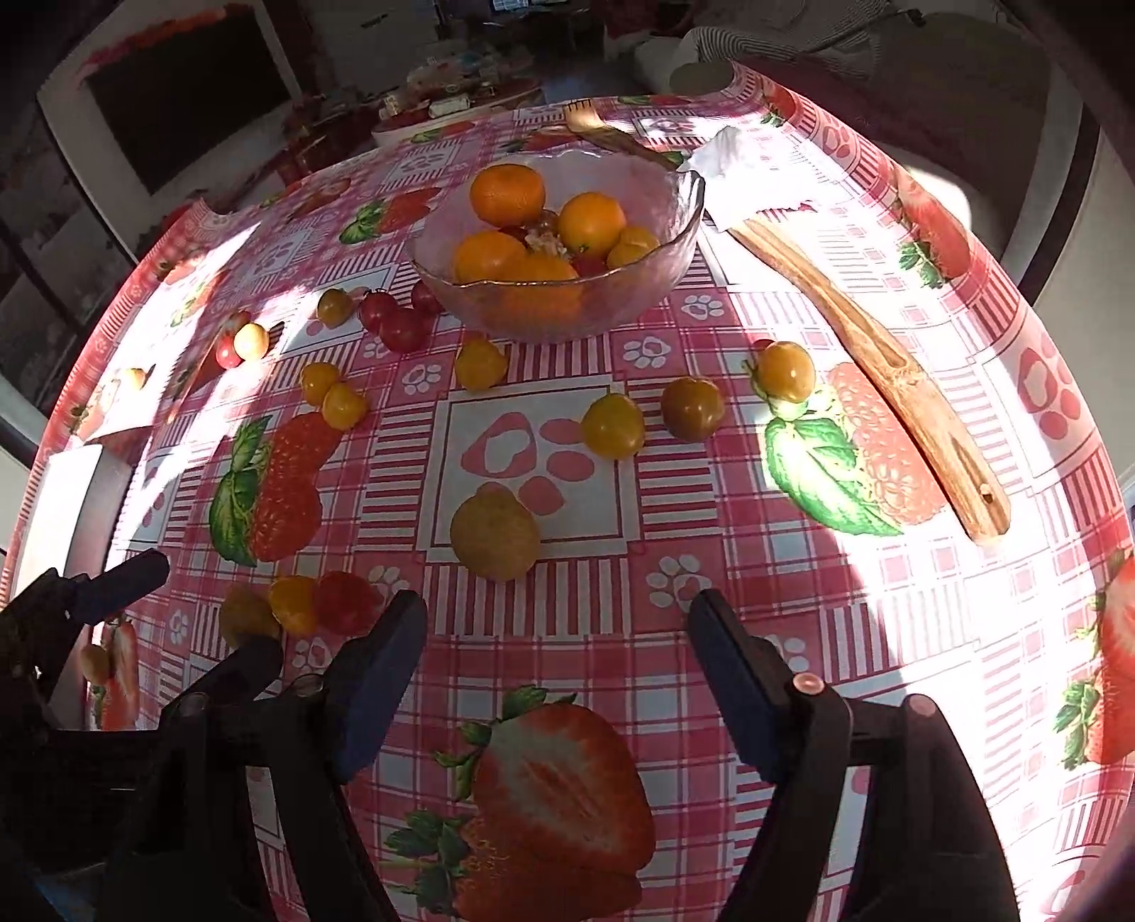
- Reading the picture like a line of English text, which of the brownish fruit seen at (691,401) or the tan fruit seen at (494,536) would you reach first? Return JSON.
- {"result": "the tan fruit"}
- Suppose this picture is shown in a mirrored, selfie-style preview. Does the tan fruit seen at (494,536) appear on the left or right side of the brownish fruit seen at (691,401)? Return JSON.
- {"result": "right"}
